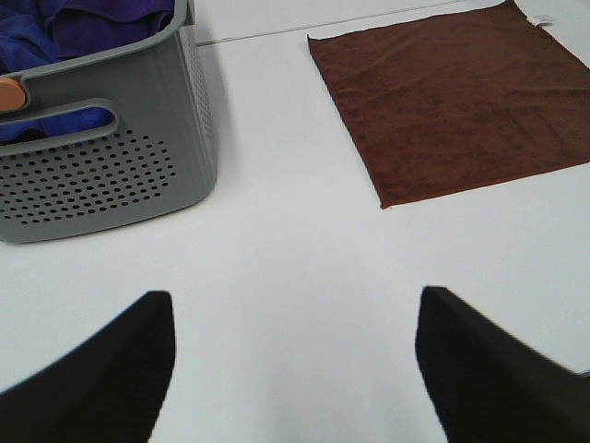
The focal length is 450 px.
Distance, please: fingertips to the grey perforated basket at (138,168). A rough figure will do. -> My estimate: 326 mm.
